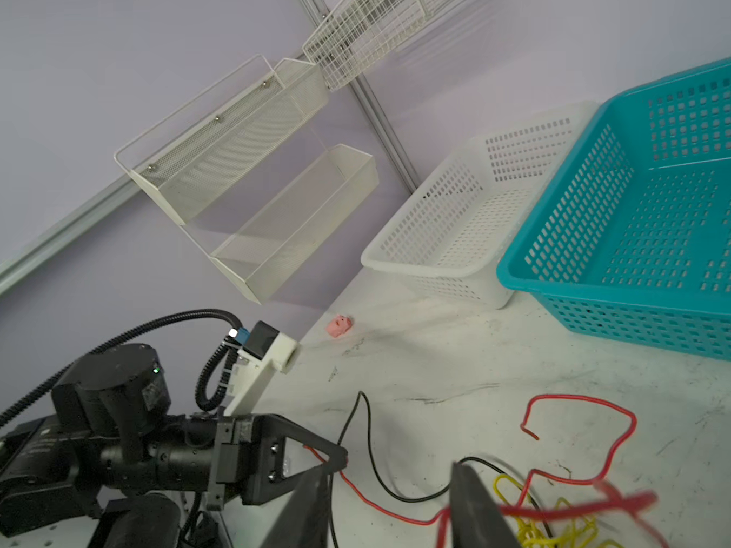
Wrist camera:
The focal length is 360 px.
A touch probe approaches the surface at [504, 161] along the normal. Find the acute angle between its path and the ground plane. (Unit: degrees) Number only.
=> 15
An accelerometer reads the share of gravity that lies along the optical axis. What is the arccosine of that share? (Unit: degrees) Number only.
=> 65
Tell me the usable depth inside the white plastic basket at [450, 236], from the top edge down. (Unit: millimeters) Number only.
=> 97
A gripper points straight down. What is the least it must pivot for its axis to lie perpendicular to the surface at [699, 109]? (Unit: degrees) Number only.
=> 77
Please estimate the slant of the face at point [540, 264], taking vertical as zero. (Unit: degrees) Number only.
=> 13
